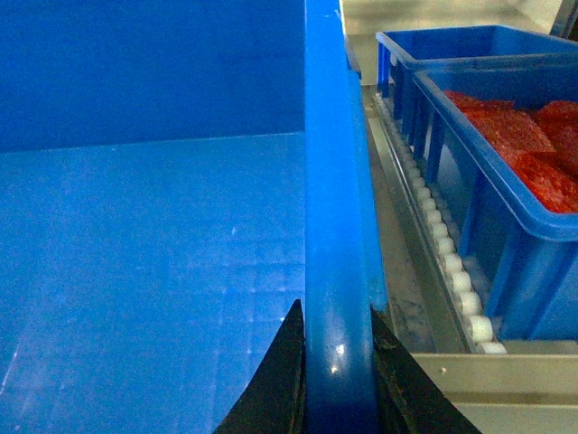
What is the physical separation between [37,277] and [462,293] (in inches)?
17.23

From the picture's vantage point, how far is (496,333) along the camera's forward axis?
1.279 feet

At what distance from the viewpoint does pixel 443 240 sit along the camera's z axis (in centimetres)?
52.2

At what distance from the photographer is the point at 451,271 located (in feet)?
1.553

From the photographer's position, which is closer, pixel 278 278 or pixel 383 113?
pixel 278 278

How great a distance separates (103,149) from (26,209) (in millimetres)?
79

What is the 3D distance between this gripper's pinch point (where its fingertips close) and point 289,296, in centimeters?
16.2

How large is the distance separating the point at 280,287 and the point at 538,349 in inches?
11.86

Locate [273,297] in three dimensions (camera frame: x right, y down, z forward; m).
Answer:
(-0.015, 0.053, 0.255)

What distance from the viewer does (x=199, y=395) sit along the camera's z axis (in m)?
0.226

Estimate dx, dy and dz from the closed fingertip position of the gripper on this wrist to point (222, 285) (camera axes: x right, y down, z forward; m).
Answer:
(-0.060, 0.022, 0.159)

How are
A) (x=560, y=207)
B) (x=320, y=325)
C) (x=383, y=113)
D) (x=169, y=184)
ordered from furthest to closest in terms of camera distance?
(x=383, y=113) > (x=560, y=207) > (x=169, y=184) > (x=320, y=325)

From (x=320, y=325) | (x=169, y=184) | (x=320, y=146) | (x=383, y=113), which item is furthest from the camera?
(x=383, y=113)

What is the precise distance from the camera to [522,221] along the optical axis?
29.4 cm

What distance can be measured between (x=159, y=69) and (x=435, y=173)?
481mm

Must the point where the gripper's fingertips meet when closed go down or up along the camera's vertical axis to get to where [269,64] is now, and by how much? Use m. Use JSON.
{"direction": "up", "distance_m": 0.131}

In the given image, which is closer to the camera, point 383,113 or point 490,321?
point 490,321

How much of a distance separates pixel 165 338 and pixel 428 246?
1.377 ft

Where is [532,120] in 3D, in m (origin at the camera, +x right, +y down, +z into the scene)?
(0.381, -0.163, 0.575)

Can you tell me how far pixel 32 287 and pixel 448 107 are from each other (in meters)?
0.505

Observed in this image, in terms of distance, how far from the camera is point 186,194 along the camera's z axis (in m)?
0.298

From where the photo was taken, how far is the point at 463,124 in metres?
0.436

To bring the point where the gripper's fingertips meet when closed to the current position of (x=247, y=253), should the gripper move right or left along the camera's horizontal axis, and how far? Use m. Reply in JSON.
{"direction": "left", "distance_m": 0.044}

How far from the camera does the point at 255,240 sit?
275mm

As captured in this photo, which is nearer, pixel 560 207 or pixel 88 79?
pixel 88 79

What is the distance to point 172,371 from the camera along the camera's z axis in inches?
9.22

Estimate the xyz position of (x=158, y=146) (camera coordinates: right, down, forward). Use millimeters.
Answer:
(-120, -67, 322)
